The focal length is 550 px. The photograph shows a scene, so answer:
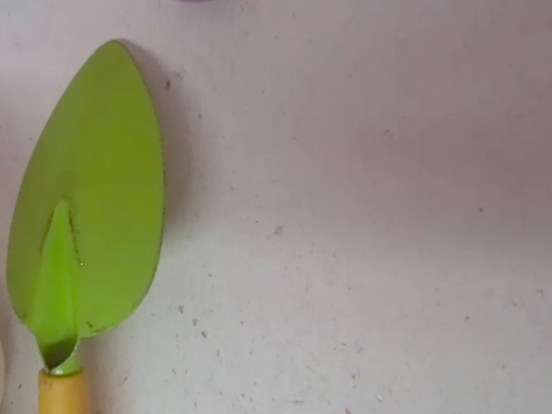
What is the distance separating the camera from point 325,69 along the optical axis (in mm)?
196

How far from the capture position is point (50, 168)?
187mm

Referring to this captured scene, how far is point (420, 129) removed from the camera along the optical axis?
19.3 cm

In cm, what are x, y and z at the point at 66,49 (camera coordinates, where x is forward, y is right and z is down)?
(20.4, -8.3, -5.8)

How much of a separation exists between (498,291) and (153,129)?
4.58 inches

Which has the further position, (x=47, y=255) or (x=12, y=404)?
(x=12, y=404)

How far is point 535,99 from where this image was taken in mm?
192

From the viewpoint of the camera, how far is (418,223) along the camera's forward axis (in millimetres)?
193

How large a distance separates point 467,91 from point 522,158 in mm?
25

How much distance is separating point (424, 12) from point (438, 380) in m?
0.109

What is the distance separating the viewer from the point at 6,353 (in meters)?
0.202

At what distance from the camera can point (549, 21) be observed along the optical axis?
0.192 metres

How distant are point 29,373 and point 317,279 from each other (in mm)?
116

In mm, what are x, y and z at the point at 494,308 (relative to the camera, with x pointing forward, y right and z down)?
(190, 62, 29)

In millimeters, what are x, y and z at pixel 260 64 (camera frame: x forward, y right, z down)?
(198, -8, -46)

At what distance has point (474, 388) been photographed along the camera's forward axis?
0.190m

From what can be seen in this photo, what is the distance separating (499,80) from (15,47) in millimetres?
172

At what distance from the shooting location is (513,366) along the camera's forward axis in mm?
189

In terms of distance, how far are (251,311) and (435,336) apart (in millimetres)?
57
